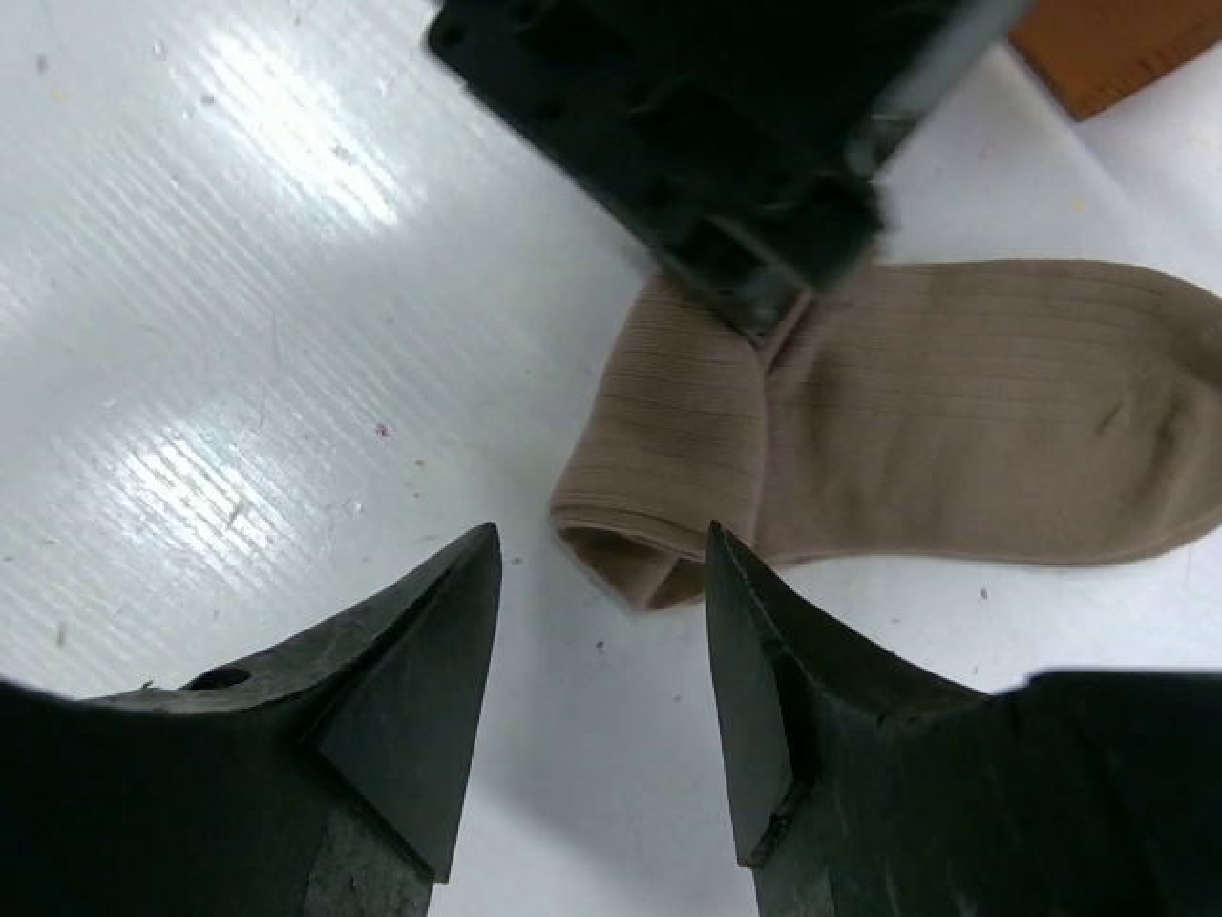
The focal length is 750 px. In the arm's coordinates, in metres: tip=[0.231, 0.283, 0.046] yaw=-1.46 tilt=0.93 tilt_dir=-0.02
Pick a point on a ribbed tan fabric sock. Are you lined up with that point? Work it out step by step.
Ribbed tan fabric sock: at (995, 409)
Spot straight below the gripper: (587, 539)
Gap right in the image: about 0.115 m
Gap up in the image: about 0.033 m
Image right, in the arm's axes = (cos(yaw), sin(yaw)) = (cos(-1.46), sin(-1.46)) = (0.111, -0.994)
Image up, in the arm's axes = (-sin(yaw), cos(yaw)) = (0.994, 0.111)
Move = gap right * image right + gap up * image up = 0.115 * (0.111, -0.994) + 0.033 * (0.994, 0.111) = (0.046, -0.111) m
Target = tip + move = (0.231, 0.283) + (0.046, -0.111) = (0.277, 0.172) m
Length of the move = sqrt(0.046^2 + (-0.111)^2) = 0.120 m
Lined up (within 0.02 m)? 0.120 >= 0.02, so no
